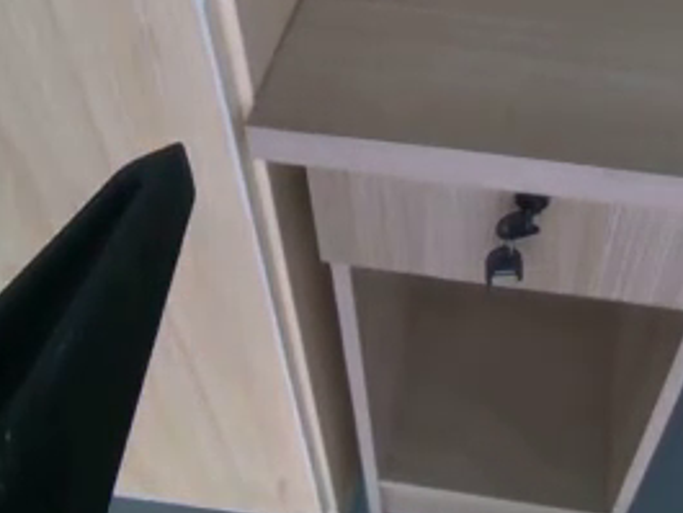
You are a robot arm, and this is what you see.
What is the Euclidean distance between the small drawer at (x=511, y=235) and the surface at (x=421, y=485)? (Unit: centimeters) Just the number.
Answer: 52.4
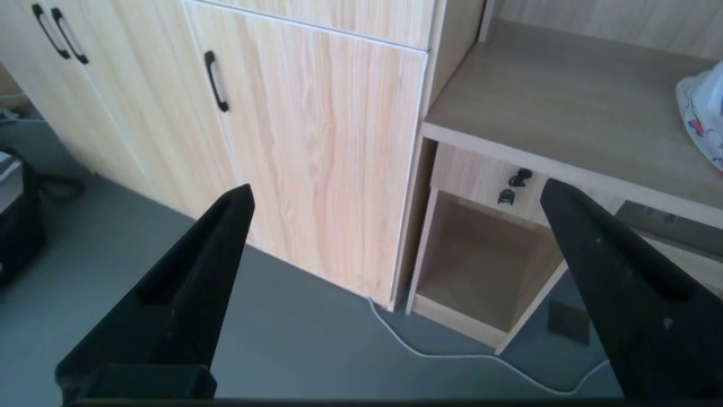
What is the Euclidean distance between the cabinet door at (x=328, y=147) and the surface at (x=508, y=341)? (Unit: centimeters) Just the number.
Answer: 68.8
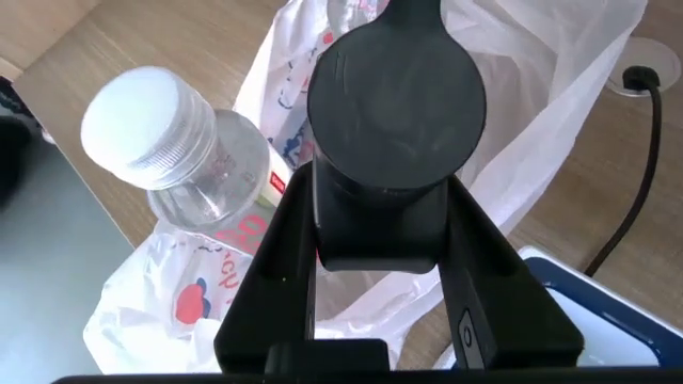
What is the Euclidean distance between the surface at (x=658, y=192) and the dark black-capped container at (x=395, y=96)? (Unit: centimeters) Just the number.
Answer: 28.6
